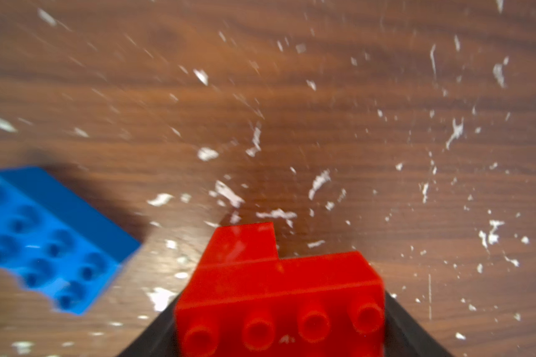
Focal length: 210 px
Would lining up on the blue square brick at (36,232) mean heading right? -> No
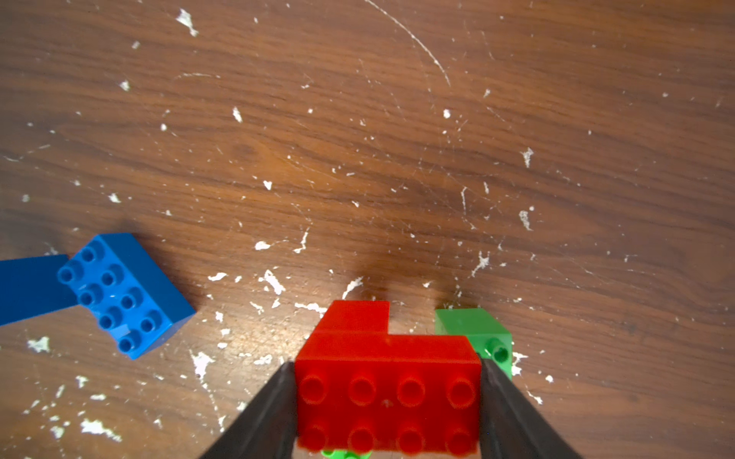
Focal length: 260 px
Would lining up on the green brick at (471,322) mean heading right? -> Yes
